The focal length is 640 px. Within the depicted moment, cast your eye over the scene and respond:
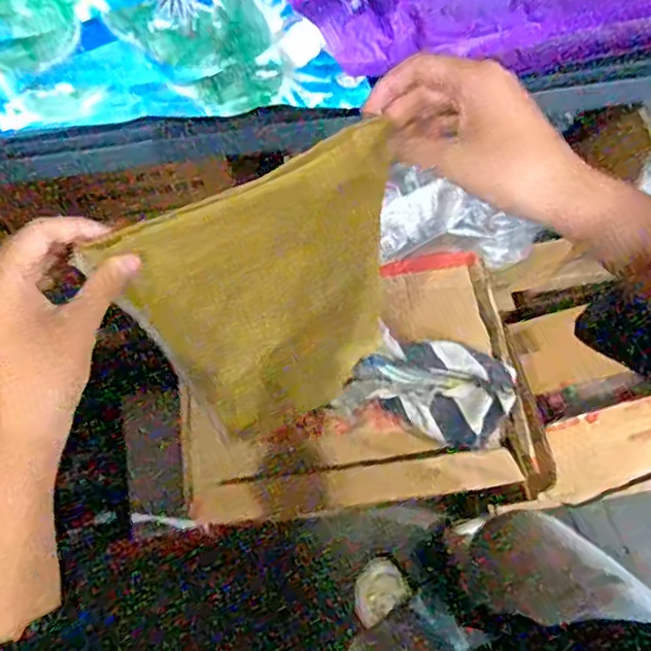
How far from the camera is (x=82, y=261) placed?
329 millimetres

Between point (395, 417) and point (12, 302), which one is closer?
point (12, 302)

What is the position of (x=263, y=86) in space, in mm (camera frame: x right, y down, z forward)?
(-50, -192, 517)

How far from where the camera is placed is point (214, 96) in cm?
52.4

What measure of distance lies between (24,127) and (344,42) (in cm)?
26.6

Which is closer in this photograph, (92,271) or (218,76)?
(92,271)

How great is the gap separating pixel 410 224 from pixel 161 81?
269 mm

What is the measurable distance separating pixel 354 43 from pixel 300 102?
72 millimetres

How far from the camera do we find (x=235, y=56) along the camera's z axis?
49.2 centimetres

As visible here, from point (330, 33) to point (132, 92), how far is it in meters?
0.166

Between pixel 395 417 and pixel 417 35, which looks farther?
pixel 395 417

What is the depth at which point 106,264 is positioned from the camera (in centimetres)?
33.7

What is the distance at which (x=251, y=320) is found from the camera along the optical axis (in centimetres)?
62.5

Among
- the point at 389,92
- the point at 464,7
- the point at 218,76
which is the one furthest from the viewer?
the point at 218,76

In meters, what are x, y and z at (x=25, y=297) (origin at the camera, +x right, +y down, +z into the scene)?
(-0.143, -0.014, 0.308)

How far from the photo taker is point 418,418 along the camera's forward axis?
622 millimetres

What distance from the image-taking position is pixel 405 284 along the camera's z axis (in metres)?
0.676

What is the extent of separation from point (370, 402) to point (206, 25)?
0.359 metres

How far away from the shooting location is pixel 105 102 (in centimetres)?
51.3

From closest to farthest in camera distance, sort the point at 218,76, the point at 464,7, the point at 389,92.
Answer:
1. the point at 389,92
2. the point at 464,7
3. the point at 218,76

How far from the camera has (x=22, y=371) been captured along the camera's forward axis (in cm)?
30.7

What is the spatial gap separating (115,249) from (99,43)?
21.4 centimetres

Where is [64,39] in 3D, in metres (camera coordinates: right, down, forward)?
(-0.182, -0.200, 0.451)
